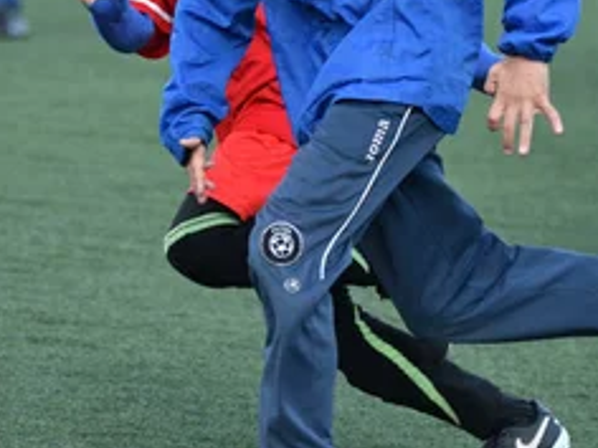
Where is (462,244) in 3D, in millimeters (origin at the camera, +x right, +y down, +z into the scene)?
(286, 35, 8651)

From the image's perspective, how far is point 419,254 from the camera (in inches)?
341

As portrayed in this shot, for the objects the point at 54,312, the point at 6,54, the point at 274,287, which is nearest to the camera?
the point at 274,287

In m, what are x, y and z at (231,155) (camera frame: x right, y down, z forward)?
(-0.12, -0.13, 9.08)

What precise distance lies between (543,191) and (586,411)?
455 cm

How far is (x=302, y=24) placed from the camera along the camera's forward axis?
8440 millimetres

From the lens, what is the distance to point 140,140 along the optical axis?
621 inches

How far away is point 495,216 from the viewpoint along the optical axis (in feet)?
46.5

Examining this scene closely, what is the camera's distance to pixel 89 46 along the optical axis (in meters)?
19.1

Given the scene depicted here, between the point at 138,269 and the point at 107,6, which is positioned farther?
the point at 138,269

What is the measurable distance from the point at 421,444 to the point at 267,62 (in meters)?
0.95

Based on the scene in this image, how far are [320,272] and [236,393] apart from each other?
2.34 m

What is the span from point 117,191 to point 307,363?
242 inches

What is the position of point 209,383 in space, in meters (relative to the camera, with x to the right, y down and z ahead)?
(-0.19, 0.34, 10.47)

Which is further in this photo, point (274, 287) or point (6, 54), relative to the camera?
point (6, 54)

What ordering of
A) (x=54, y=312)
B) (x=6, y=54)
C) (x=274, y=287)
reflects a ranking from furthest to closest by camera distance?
(x=6, y=54), (x=54, y=312), (x=274, y=287)

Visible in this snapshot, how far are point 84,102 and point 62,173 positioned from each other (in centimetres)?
238

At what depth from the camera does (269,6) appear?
28.0 ft

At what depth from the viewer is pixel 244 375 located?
420 inches

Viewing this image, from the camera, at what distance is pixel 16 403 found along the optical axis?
9938 millimetres

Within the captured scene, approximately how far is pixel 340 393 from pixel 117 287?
167cm

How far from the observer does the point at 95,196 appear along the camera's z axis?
45.9 ft

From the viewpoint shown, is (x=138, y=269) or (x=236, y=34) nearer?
(x=236, y=34)
